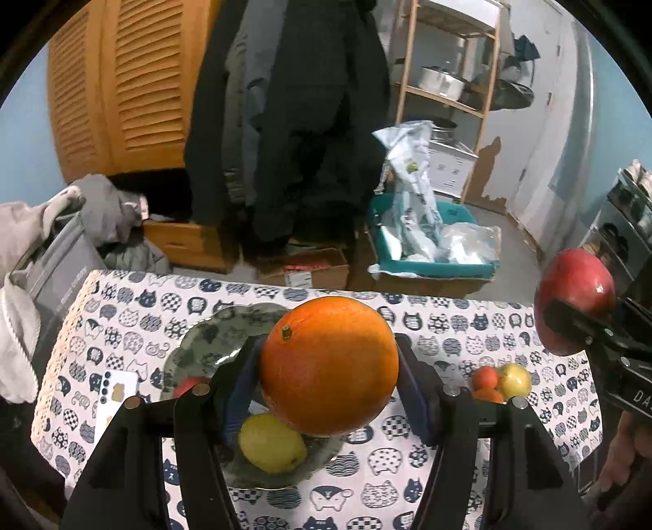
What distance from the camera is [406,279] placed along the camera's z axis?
55.9cm

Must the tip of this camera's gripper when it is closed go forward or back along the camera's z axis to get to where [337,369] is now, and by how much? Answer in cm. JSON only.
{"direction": "back", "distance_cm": 4.7}

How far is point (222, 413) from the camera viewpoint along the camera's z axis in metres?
0.066

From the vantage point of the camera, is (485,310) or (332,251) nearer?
(485,310)

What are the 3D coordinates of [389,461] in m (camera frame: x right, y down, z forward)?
(0.078, 0.223, 0.231)

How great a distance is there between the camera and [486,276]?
0.574 meters

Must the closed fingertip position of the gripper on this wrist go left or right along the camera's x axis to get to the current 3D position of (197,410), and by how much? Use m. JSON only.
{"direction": "left", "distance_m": 0.039}

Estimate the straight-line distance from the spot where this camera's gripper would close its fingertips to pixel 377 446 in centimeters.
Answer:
21.7

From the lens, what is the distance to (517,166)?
1.305 meters

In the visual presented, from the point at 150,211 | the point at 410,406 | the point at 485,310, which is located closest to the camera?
the point at 410,406

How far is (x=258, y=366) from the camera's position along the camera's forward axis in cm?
10.0

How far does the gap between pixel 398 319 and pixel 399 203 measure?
0.296 metres

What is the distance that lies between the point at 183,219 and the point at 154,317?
0.535 metres

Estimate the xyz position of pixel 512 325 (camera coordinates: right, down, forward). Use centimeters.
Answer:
(38.6, 10.4, 40.0)

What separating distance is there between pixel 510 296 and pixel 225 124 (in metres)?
1.350

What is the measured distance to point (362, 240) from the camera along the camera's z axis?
68.4 centimetres

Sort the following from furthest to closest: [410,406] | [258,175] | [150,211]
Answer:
[150,211] > [258,175] > [410,406]

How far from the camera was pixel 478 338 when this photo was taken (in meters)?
0.385

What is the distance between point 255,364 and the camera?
9.9 centimetres

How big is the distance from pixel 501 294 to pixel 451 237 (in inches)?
28.54

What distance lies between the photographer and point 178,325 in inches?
13.60

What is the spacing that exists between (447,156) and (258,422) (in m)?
0.800

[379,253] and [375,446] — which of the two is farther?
[379,253]

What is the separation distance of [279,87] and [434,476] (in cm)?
53.6

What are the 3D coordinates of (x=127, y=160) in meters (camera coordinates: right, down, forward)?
(-0.612, -0.358, 0.536)

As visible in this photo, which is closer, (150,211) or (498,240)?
(498,240)

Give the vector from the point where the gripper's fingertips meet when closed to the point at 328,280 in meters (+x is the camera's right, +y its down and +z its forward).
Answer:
(0.012, -0.019, 0.635)
